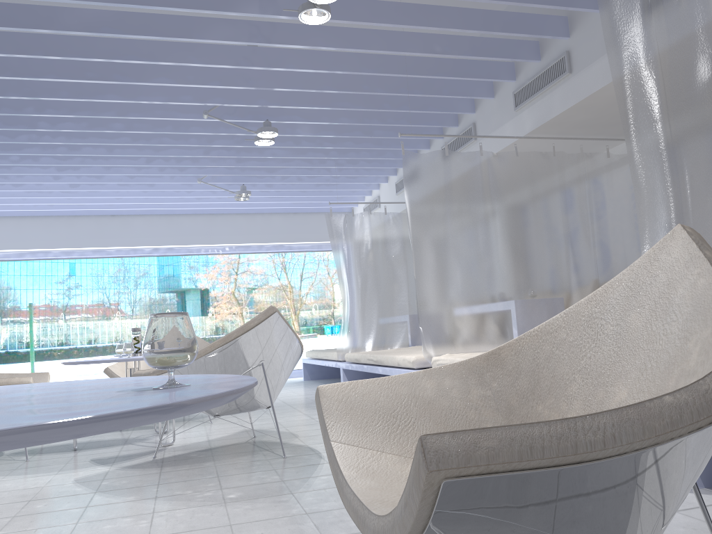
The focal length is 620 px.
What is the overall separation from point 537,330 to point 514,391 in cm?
16

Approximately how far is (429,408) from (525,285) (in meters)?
3.25

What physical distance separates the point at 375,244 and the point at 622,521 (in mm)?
5752

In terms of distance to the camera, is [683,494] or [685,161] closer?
[683,494]

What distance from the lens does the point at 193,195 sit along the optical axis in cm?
783

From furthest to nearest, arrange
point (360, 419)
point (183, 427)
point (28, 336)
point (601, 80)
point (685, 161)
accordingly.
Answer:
point (28, 336)
point (183, 427)
point (601, 80)
point (685, 161)
point (360, 419)

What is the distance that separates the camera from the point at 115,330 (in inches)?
396

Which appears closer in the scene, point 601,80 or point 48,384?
point 48,384

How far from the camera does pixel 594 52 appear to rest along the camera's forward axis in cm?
389

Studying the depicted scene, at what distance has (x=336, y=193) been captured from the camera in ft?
27.4

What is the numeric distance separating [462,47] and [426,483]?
13.5 feet

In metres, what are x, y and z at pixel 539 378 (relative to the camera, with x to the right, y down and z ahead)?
(0.41, 0.25, 1.38)

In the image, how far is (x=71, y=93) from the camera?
180 inches

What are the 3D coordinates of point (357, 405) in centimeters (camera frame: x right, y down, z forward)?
(0, 32, 142)

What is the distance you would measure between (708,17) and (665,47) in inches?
7.9

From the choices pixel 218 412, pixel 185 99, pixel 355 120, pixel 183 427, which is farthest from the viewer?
pixel 355 120

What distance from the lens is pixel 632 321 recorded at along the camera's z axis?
1232 mm

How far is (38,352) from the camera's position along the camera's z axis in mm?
9714

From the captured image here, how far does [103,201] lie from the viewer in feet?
25.8

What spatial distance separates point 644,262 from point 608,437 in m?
0.72

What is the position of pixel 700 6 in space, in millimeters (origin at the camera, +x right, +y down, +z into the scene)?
(1301, -983, 2328)

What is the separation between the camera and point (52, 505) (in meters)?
2.42

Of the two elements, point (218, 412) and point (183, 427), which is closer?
point (218, 412)
